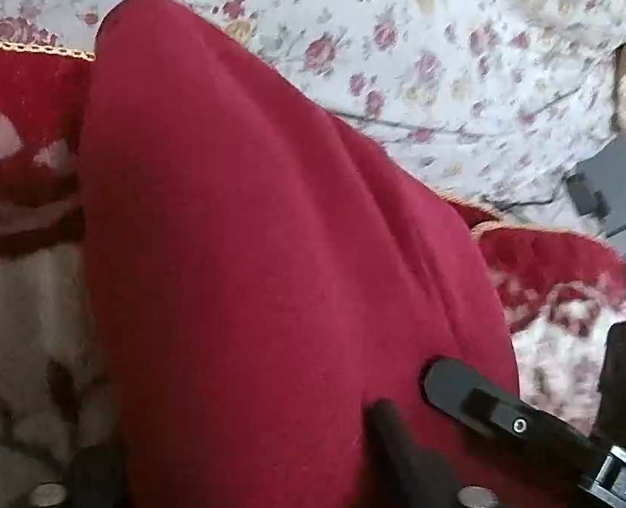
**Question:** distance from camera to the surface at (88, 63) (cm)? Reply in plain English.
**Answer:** The picture puts the surface at (88, 63) at a depth of 21.7 centimeters.

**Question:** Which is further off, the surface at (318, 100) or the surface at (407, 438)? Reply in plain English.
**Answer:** Of the two, the surface at (318, 100) and the surface at (407, 438), the farther is the surface at (318, 100).

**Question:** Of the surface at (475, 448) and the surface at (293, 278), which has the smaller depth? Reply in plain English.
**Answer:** Comparing the surface at (475, 448) with the surface at (293, 278), the nearer to the camera is the surface at (293, 278).

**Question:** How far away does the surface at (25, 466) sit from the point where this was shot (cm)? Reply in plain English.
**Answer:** The distance from the camera to the surface at (25, 466) comes out to 9.8 centimeters.

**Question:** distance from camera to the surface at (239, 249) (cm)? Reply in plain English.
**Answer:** From the viewpoint of this photo, the surface at (239, 249) is 10.6 centimeters away.

